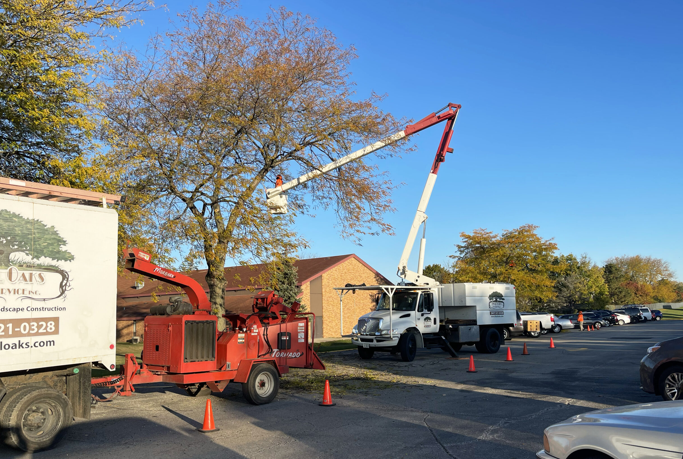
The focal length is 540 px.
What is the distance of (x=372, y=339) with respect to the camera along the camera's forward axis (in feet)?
66.0

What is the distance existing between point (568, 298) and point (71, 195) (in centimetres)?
6863

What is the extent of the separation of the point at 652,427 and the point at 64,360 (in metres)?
7.62

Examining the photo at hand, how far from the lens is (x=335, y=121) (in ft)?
62.6

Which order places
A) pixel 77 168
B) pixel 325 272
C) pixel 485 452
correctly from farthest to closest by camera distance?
pixel 325 272 > pixel 77 168 > pixel 485 452

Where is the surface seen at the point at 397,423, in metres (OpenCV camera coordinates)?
(0.99, 3.45, 9.59)

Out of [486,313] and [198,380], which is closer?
[198,380]

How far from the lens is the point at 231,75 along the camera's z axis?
16665 millimetres

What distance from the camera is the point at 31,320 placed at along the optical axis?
7679mm

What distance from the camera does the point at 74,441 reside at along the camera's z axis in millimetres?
8390

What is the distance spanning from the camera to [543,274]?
4642 cm

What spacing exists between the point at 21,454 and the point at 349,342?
2592cm

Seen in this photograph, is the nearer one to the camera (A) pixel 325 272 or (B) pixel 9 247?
(B) pixel 9 247

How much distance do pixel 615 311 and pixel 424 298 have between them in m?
48.0

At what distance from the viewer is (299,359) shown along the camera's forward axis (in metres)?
12.9

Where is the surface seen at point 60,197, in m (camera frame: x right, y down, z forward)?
(-4.54, -0.52, 8.69)

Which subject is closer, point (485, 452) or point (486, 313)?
point (485, 452)

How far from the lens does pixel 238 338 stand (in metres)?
11.5

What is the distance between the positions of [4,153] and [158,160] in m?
4.22

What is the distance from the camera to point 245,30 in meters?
18.4

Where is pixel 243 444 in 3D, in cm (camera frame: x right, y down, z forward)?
(-149, 327, 818)

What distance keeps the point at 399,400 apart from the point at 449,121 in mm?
13915

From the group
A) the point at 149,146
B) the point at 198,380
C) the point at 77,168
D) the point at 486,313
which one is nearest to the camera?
the point at 198,380
